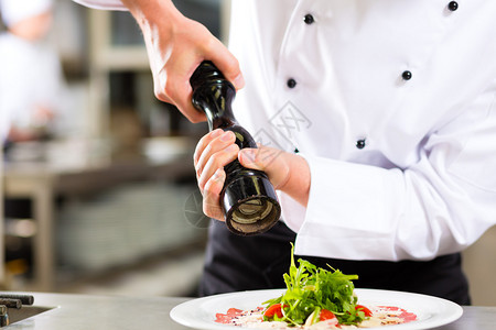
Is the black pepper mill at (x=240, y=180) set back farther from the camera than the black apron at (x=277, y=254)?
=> No.
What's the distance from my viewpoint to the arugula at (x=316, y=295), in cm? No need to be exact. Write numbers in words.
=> One hundred four centimetres.
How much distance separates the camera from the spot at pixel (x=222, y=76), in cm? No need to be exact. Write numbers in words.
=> One hundred eighteen centimetres.
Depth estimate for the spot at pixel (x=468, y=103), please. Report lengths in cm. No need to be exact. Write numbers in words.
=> One hundred twenty-six centimetres.
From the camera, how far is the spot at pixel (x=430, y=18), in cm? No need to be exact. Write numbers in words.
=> One hundred twenty-six centimetres.
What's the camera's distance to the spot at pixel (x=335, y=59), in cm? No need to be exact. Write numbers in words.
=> One hundred thirty centimetres.
